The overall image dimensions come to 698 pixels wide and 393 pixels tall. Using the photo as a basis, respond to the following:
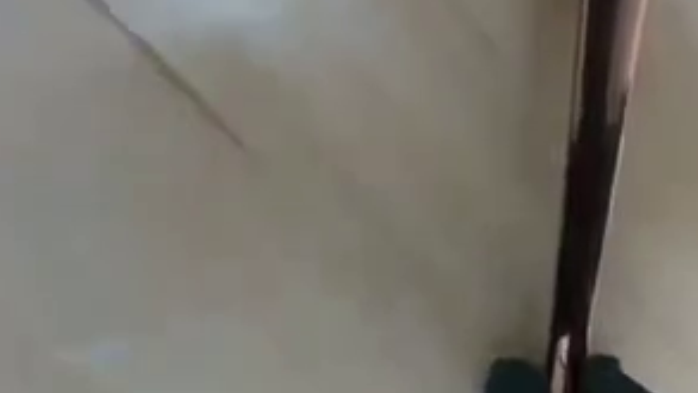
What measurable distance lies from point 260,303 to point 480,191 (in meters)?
0.034

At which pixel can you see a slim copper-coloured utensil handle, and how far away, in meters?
[599, 103], 0.094 meters

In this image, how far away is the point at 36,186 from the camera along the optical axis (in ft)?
0.352

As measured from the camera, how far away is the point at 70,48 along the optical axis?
0.331ft

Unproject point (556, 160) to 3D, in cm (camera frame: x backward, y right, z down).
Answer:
(-9.6, 2.6, -0.5)

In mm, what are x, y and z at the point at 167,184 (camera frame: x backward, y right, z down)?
(-105, -22, -1)

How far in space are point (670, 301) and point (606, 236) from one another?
14 millimetres

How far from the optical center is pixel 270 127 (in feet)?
0.330

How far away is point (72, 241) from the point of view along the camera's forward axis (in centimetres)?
10.9

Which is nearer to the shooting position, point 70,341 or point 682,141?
point 682,141

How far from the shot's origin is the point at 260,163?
4.02 inches

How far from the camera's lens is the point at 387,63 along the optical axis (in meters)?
0.096

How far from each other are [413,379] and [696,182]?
1.88 inches

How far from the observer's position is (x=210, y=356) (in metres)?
0.112

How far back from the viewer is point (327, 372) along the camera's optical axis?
11.1cm

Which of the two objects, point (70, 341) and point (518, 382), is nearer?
point (518, 382)

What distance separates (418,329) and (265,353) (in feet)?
0.071
